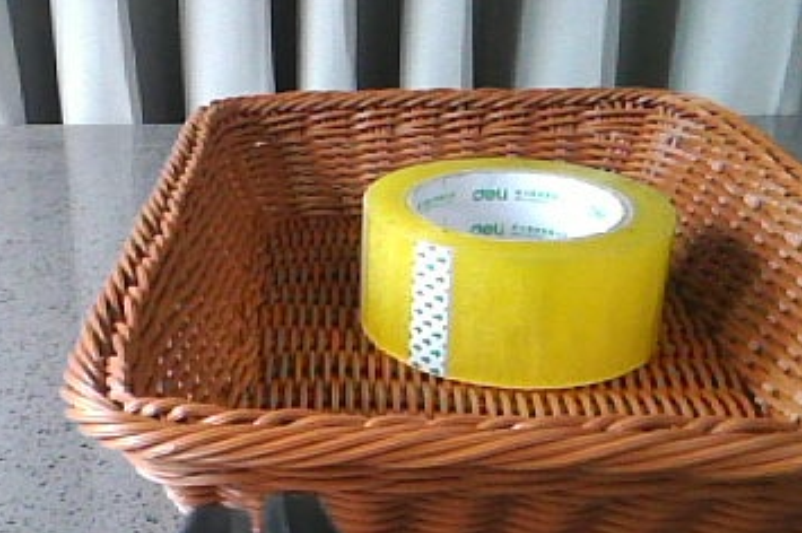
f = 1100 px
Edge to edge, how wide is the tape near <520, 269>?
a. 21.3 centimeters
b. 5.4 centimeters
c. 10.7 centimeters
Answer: c
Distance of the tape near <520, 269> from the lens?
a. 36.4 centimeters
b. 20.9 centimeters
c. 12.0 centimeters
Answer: a
